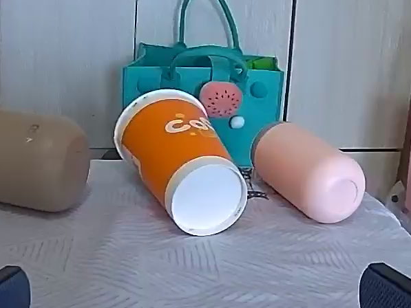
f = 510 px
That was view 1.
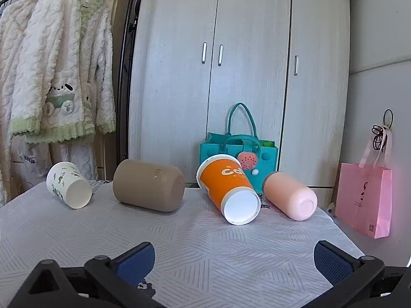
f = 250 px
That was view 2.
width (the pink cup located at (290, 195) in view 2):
0.057 m
